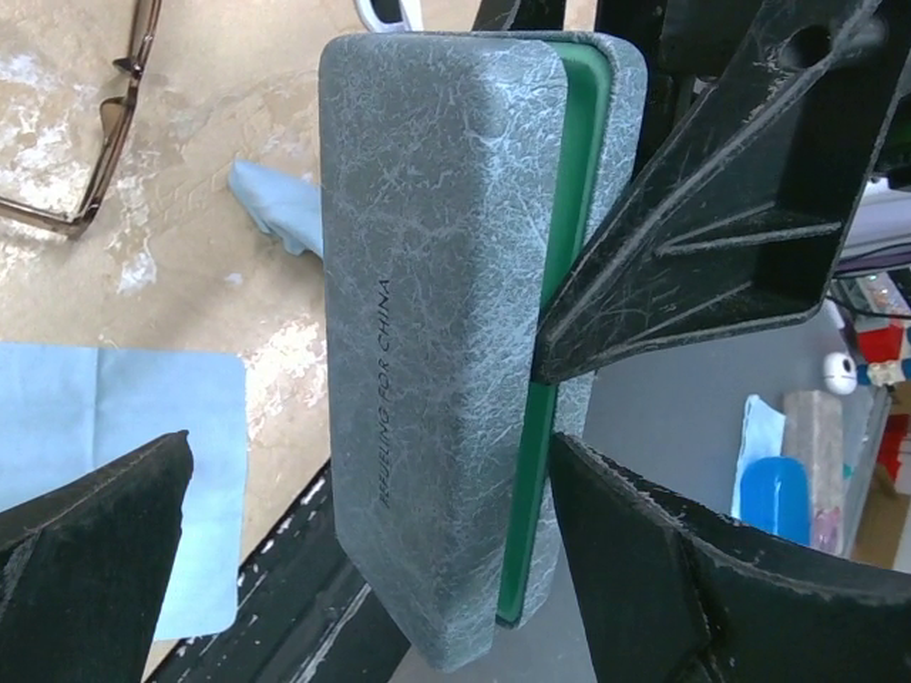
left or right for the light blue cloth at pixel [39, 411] left
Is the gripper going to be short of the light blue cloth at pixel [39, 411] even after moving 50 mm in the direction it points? yes
